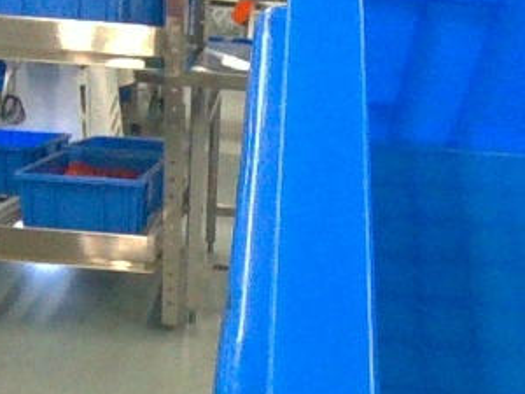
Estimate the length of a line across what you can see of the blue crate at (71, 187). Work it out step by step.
Real size ≈ 39.0 cm
Edges: (17, 184), (159, 193)
Size in the image = sqrt((159 - 17)^2 + (193 - 184)^2) = 142 px
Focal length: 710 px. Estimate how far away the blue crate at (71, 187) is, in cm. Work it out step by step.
Distance from the camera = focal length * real size / size in the image = 710 * 39.0 / 142 = 195.0 cm
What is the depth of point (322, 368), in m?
0.09
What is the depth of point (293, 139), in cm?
11.8
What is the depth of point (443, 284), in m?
0.30
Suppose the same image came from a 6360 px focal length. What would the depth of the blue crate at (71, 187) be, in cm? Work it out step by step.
Distance from the camera = focal length * real size / size in the image = 6360 * 39.0 / 142 = 1746.8 cm
